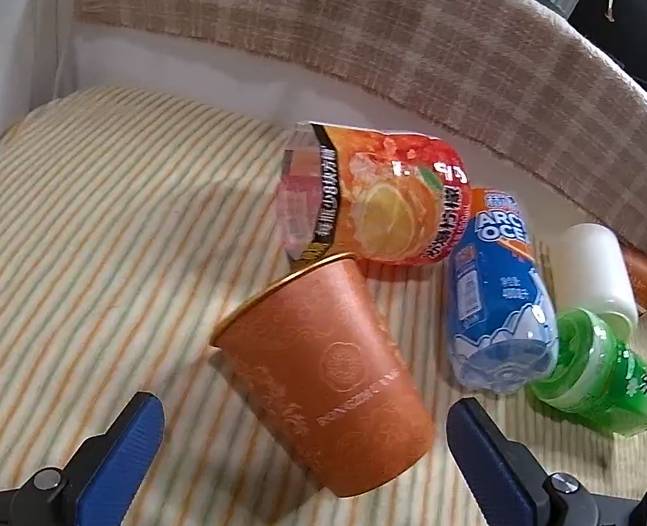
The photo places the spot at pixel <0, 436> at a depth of 11.3 cm.
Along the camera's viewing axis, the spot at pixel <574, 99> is 24.6 cm out.
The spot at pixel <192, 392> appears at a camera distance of 16.2 cm.
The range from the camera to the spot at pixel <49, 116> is 25.1 cm.
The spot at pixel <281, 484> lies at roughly 14.9 cm from the camera.
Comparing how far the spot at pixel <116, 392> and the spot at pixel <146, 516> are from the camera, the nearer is the spot at pixel <146, 516>.
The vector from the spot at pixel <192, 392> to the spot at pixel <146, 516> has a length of 6.0 cm.
